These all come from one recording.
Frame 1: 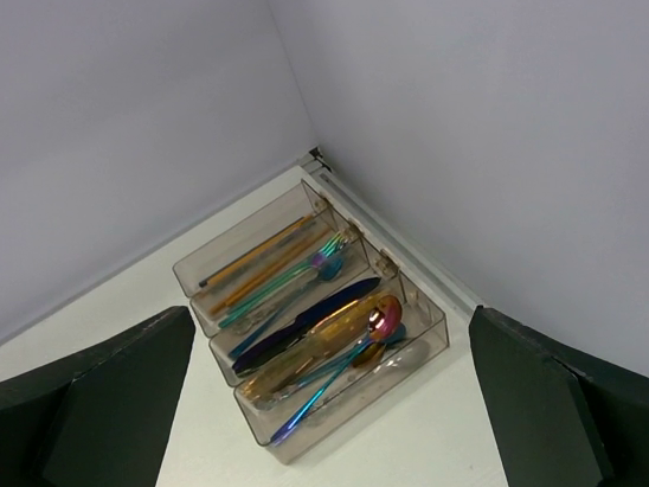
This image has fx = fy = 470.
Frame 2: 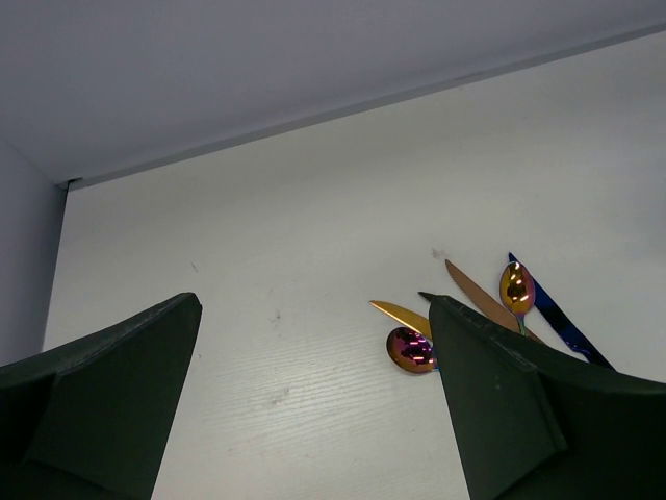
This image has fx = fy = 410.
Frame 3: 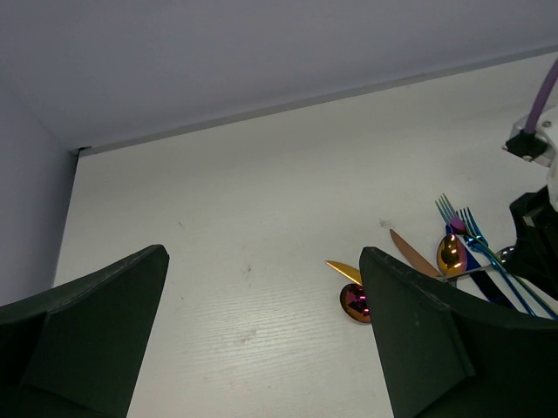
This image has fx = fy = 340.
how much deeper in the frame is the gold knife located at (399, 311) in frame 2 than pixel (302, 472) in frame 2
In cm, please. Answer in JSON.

{"answer_cm": 6.2}

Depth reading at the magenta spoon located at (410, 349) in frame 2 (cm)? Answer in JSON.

{"answer_cm": 39.5}

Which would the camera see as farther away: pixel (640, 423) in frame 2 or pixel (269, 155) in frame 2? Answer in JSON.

{"answer": "pixel (269, 155) in frame 2"}

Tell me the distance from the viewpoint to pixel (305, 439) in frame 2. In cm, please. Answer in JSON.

{"answer_cm": 38.4}

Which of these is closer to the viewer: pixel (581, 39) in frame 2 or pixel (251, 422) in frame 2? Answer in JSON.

{"answer": "pixel (251, 422) in frame 2"}

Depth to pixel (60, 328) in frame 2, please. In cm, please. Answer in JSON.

{"answer_cm": 49.6}

